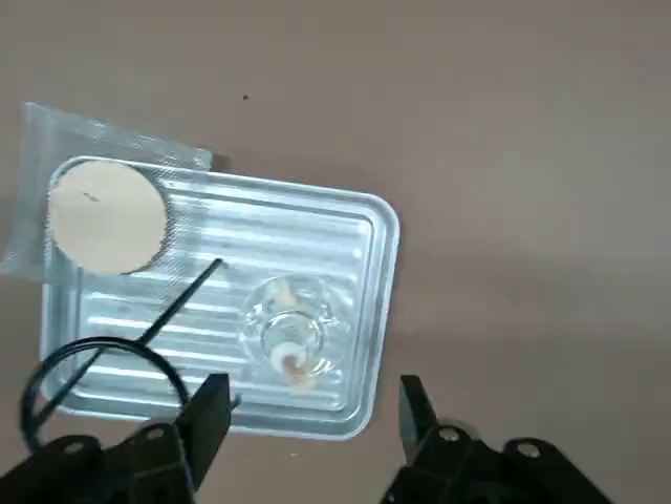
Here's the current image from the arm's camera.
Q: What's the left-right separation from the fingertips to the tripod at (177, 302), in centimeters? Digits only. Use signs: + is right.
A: -11.9
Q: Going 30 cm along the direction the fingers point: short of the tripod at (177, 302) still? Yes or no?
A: no
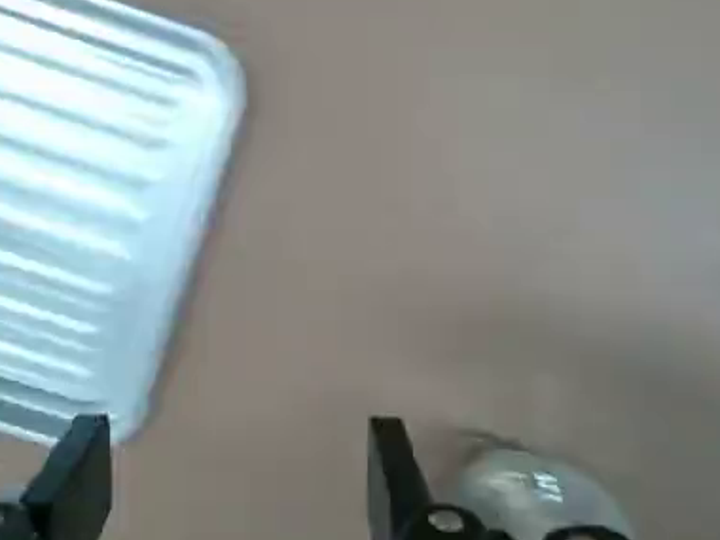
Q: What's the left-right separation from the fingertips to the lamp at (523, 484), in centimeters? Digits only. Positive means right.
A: 11.9
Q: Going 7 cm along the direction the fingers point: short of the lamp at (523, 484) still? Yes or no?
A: yes
